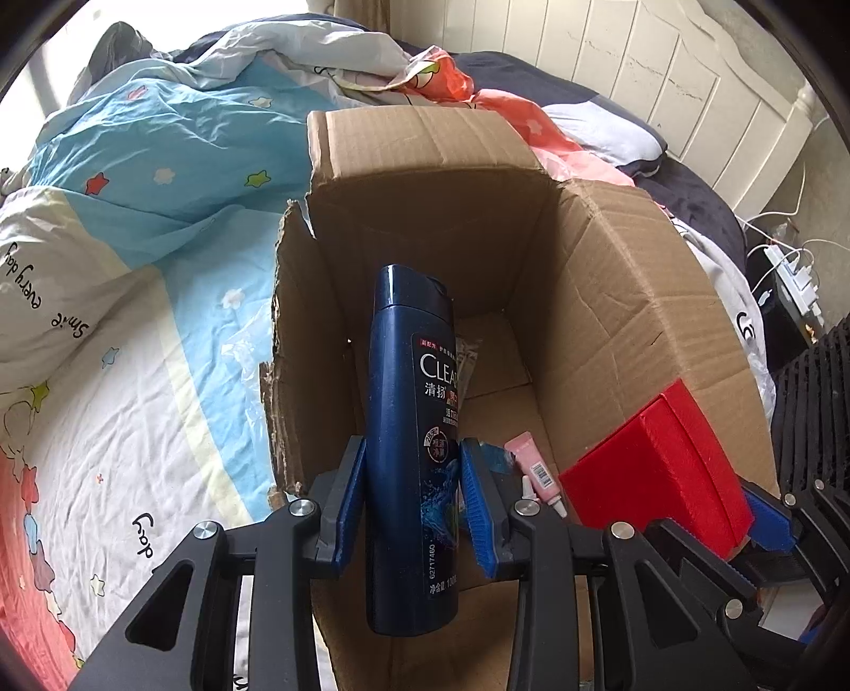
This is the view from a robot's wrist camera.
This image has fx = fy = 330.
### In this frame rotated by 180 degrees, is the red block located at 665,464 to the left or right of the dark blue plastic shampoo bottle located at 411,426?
left

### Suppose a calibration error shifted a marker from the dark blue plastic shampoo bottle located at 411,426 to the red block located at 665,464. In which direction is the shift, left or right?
right

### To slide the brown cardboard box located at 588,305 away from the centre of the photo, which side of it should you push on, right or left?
left

